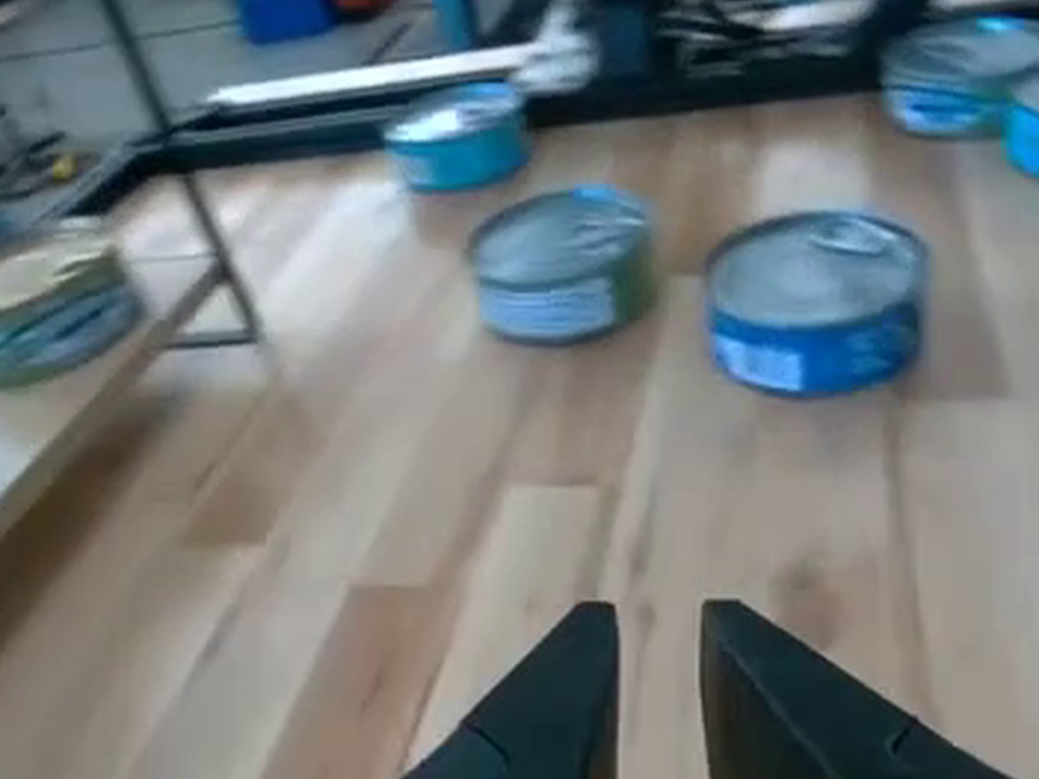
In image coordinates, must the green-labelled tin near x=563, y=247 move up or down to reach the silver-lidded tin near x=960, y=60?
A. down
B. up
B
Against the silver-lidded tin near x=960, y=60, is the green-labelled tin near x=563, y=247 positioned right or left in this shot?
A. left
B. right
A
Is the green-labelled tin near x=563, y=247 narrow enough to be grasped by fingers that can open only to 20 cm?
A. Yes
B. No
A
